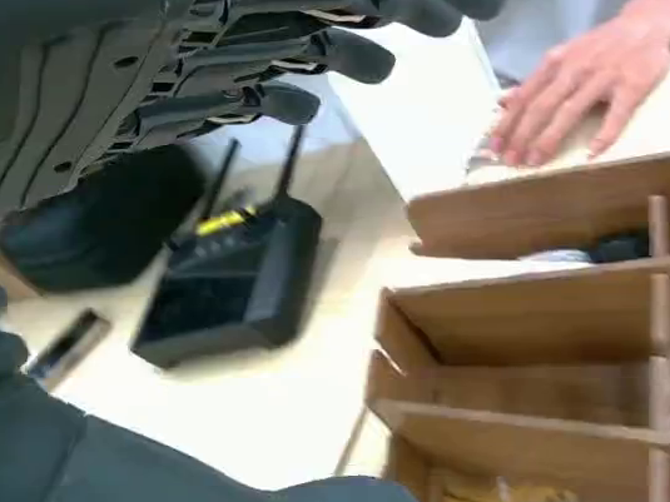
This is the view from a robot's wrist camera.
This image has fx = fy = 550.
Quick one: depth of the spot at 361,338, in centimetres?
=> Around 39.2 cm.
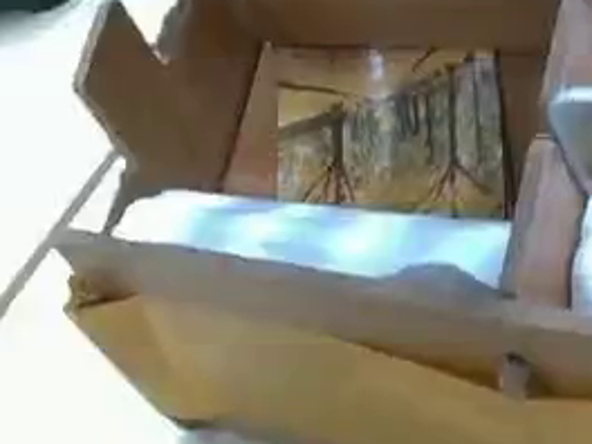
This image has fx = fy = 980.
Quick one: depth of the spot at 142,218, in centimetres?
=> Around 20.4 cm.
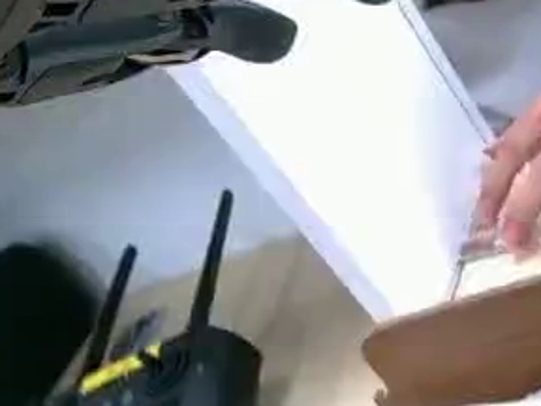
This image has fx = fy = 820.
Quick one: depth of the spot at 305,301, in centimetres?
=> Around 56.3 cm.
